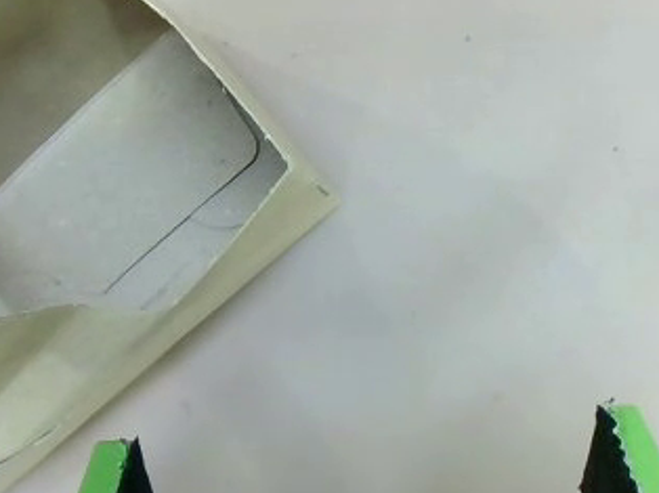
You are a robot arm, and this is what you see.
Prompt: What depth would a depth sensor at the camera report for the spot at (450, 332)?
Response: Roughly 235 millimetres

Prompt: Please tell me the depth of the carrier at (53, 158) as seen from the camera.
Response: Roughly 257 millimetres

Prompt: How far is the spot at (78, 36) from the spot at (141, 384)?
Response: Roughly 116 millimetres

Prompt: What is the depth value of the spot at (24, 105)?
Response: Roughly 224 millimetres

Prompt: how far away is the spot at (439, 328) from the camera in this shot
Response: Roughly 236 millimetres

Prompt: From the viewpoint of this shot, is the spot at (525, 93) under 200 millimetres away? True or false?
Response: False

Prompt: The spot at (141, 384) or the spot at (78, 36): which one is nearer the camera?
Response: The spot at (78, 36)

